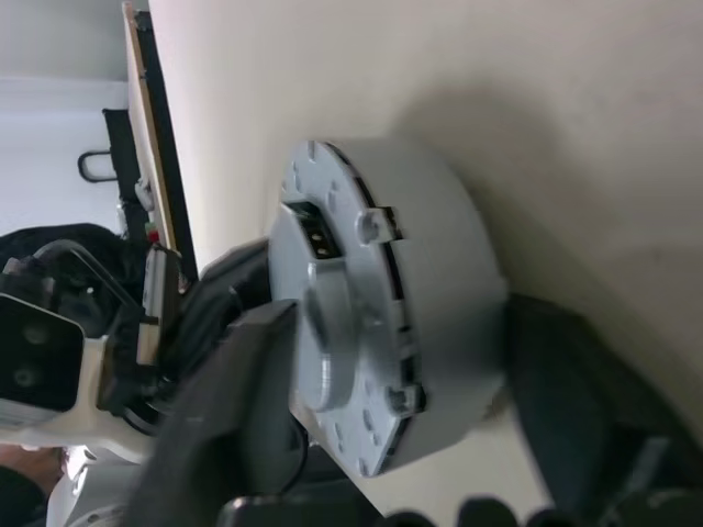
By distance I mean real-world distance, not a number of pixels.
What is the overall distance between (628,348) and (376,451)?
0.191 ft

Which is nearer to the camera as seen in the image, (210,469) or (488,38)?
(210,469)

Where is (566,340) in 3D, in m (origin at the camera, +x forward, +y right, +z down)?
(0.078, 0.040, 0.014)

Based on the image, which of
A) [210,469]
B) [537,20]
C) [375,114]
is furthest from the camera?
[375,114]

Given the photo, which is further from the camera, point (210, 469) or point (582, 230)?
point (582, 230)

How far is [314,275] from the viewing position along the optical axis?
102mm

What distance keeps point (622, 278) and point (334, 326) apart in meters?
0.06

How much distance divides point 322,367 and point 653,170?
77 mm

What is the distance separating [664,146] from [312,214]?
0.241 feet

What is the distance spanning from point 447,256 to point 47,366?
0.538 ft

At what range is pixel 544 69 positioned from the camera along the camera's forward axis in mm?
88

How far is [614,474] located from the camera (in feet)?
0.23

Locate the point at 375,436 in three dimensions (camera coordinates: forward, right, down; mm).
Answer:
(101, 7, 41)

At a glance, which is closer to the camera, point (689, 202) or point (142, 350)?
point (689, 202)

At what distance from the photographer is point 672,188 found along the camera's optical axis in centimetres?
7.2

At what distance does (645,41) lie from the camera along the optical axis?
7.2 cm

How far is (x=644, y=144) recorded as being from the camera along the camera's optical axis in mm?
75

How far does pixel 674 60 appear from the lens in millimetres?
69

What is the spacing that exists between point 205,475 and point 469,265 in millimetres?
62

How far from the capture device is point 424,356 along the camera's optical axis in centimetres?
8.6

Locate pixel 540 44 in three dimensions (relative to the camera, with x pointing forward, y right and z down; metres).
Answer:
(0.087, 0.040, -0.045)

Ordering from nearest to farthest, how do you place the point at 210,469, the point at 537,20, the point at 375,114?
1. the point at 210,469
2. the point at 537,20
3. the point at 375,114

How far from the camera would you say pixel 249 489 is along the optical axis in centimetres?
7.2
